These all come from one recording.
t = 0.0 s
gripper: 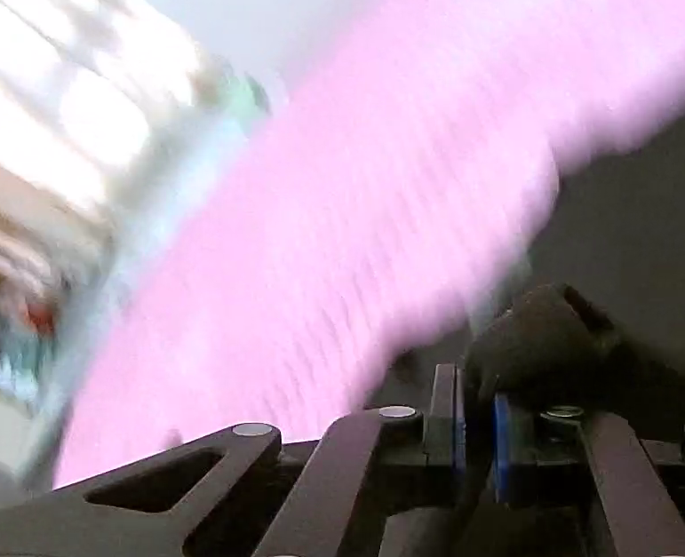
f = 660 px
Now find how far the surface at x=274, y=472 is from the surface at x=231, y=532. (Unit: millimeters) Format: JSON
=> {"value_mm": 15}
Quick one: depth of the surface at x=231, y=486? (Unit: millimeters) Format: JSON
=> {"value_mm": 79}
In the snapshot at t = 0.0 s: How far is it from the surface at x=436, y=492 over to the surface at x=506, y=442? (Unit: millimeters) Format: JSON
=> {"value_mm": 14}
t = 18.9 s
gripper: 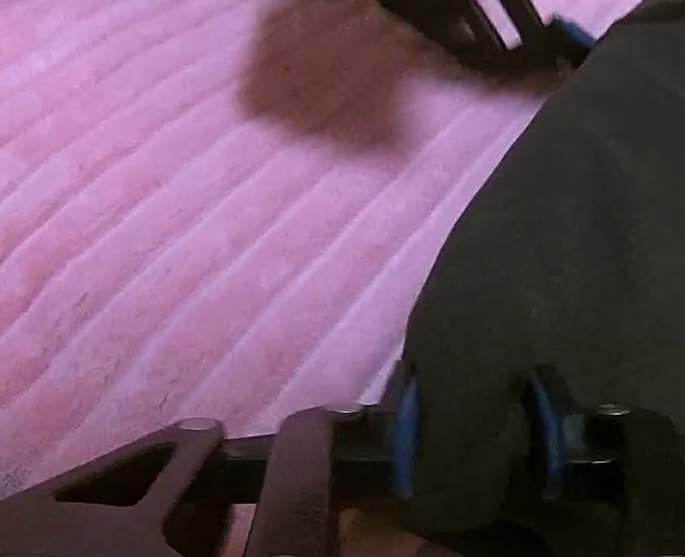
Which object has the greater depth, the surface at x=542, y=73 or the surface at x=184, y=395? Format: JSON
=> {"value": "surface at x=542, y=73"}
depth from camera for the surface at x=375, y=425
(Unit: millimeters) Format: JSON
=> {"value_mm": 101}
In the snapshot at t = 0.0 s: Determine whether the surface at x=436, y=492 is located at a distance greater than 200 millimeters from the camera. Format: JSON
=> {"value": false}
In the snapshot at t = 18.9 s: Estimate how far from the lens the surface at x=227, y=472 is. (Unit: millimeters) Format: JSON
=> {"value_mm": 92}
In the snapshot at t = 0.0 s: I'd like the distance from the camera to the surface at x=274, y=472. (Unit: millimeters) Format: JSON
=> {"value_mm": 90}
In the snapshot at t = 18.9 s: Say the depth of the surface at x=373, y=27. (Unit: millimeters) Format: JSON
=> {"value_mm": 255}
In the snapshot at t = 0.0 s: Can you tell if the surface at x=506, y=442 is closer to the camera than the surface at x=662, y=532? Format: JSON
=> {"value": false}
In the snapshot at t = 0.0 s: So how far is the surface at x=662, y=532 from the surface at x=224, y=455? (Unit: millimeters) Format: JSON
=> {"value_mm": 57}
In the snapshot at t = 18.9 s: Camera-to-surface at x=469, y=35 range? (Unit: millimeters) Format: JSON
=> {"value_mm": 246}
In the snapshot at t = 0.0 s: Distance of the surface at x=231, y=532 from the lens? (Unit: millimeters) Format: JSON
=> {"value_mm": 75}
